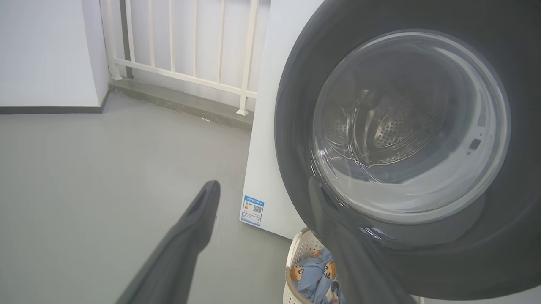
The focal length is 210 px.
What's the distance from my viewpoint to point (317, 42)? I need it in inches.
16.0 in
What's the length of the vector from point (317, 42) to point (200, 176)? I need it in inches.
29.2 in
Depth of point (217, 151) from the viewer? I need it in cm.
116.7 cm
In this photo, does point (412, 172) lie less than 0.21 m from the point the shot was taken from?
no
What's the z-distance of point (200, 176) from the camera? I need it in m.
0.946 m
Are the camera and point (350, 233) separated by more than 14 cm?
no
